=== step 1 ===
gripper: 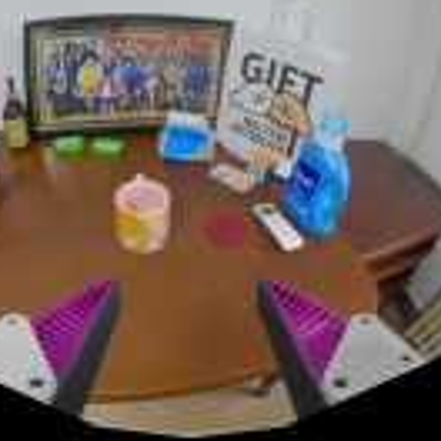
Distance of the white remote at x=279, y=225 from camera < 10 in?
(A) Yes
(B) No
(B) No

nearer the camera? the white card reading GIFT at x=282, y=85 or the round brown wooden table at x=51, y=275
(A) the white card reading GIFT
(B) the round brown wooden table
(B) the round brown wooden table

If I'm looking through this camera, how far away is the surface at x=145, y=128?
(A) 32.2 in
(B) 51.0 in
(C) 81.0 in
(A) 32.2 in

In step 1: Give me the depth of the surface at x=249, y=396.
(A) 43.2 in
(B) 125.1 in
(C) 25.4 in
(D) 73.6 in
(A) 43.2 in

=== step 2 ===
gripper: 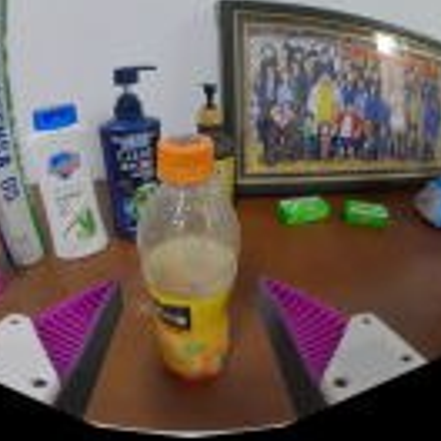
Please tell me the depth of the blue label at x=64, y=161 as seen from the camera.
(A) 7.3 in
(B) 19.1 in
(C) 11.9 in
(C) 11.9 in

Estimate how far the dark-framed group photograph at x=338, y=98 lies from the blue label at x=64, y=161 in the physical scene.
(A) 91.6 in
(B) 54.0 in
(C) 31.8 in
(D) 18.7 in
(D) 18.7 in

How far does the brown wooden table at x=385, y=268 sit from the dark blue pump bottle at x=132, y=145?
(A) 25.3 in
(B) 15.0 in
(B) 15.0 in

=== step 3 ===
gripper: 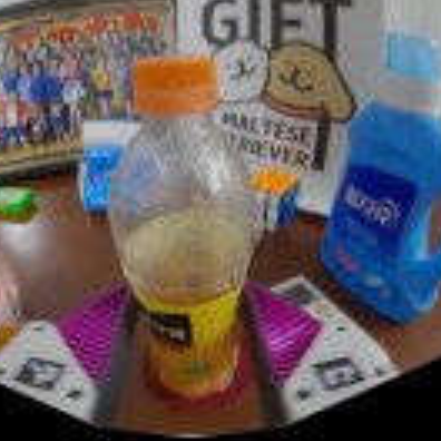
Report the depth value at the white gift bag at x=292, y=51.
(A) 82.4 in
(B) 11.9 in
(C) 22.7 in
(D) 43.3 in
(B) 11.9 in

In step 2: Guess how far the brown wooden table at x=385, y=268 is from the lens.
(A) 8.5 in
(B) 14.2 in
(B) 14.2 in

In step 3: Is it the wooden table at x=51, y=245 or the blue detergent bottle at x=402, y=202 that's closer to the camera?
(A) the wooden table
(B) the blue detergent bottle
(B) the blue detergent bottle

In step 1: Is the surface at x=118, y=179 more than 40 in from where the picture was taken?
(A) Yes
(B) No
(B) No

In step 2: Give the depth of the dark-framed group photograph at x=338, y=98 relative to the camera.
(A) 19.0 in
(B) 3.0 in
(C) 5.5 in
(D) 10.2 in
(A) 19.0 in

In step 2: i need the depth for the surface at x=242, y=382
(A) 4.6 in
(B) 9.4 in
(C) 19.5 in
(B) 9.4 in

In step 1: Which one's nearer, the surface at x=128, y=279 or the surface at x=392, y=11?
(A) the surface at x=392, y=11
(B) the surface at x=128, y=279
(B) the surface at x=128, y=279

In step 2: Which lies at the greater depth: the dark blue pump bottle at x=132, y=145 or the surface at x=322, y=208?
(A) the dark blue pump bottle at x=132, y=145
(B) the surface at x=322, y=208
(B) the surface at x=322, y=208

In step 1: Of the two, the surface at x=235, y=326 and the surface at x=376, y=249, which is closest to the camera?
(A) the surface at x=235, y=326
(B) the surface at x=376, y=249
(A) the surface at x=235, y=326

